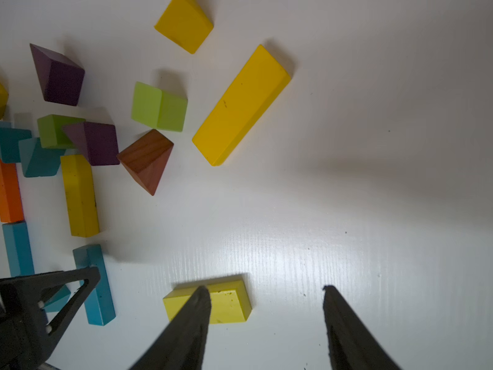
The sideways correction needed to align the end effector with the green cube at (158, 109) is 86 millimetres to the left.
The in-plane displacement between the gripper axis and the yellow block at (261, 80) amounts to 3 millimetres to the left and 82 millimetres up.
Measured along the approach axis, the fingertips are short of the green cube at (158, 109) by 111 millimetres.
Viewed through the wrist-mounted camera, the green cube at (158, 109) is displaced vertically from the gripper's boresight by 61 millimetres up.
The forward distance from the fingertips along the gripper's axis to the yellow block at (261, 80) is 103 millimetres.
